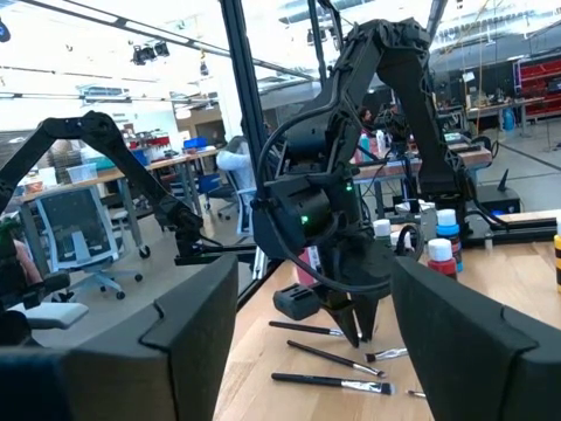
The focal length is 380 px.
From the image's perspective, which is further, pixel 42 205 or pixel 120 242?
pixel 120 242

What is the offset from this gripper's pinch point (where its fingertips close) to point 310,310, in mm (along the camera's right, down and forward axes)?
(20, 88, 293)

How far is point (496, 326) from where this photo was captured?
0.217 feet

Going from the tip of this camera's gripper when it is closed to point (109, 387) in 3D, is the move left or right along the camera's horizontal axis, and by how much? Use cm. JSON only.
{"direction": "left", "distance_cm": 3.0}

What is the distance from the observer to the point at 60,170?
3.42 meters

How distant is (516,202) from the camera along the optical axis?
217.1 centimetres

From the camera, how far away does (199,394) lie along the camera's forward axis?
73 mm

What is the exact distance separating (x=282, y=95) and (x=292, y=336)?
4861mm

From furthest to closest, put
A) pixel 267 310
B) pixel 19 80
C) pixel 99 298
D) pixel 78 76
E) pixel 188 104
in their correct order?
pixel 188 104
pixel 78 76
pixel 19 80
pixel 99 298
pixel 267 310

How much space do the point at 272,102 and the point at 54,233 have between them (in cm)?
308.4

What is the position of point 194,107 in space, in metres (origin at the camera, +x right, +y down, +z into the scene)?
(-1.193, -1.437, 5.263)

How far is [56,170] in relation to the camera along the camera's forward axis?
11.176 ft

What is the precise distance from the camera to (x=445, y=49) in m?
4.89

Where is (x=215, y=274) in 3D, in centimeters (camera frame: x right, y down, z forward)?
(-1.5, 1.5, 8.9)

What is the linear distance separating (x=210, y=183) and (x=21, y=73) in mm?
2584

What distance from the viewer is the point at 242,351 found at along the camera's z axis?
50.1 centimetres

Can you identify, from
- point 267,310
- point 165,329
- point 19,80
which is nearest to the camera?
point 165,329

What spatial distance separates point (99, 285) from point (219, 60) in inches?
131.42

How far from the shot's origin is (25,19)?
422.8cm

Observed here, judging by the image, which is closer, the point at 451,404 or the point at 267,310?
the point at 451,404

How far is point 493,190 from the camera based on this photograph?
2397mm

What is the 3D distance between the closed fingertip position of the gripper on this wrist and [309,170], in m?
0.29

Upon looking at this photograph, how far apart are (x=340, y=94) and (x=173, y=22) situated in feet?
16.07

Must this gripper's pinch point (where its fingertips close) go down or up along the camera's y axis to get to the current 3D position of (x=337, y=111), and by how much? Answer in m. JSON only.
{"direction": "up", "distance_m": 0.119}

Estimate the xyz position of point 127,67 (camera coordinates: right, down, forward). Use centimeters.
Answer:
(-199.3, -187.1, 493.6)

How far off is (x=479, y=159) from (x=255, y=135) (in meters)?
1.42

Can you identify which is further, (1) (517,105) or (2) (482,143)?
(1) (517,105)
